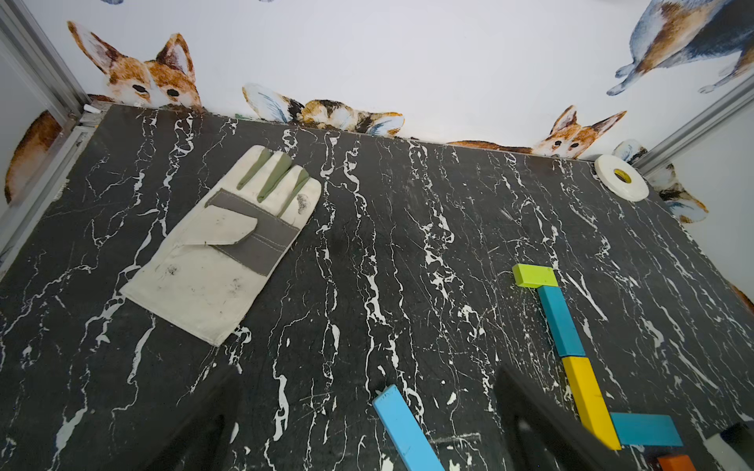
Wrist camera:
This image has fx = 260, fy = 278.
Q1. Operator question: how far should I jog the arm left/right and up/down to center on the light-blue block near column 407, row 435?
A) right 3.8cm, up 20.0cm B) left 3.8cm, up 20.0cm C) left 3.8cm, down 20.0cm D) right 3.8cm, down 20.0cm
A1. D) right 3.8cm, down 20.0cm

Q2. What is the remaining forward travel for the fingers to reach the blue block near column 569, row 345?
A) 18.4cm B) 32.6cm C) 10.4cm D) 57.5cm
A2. A) 18.4cm

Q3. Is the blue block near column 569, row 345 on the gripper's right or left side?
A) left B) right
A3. B) right

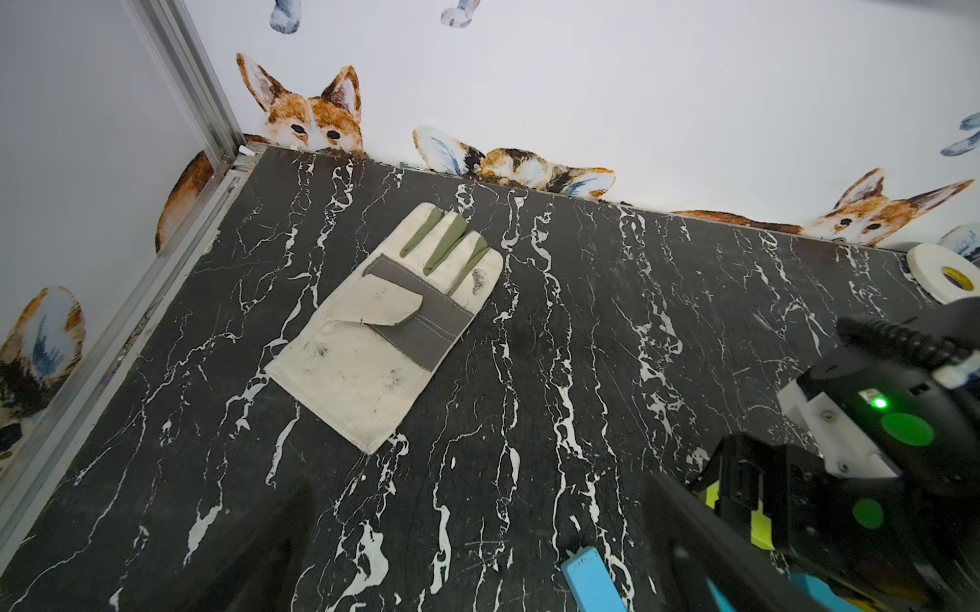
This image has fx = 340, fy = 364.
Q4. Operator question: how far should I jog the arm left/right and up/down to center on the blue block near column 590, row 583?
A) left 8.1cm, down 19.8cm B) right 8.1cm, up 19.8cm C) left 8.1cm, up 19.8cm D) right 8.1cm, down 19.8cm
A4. D) right 8.1cm, down 19.8cm

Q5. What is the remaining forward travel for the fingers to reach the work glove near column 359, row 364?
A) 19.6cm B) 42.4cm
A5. A) 19.6cm

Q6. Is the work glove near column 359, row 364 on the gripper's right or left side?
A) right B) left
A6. B) left

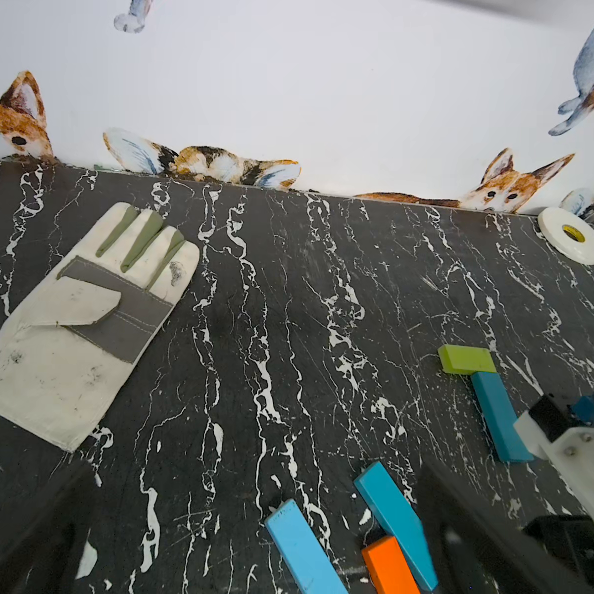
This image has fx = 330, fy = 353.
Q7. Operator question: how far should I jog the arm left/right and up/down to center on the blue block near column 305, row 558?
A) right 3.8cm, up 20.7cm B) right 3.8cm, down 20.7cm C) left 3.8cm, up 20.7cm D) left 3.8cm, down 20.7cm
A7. B) right 3.8cm, down 20.7cm

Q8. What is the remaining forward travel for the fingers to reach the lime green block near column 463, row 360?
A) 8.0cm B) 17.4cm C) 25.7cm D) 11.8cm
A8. C) 25.7cm

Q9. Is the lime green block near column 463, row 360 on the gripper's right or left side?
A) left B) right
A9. B) right

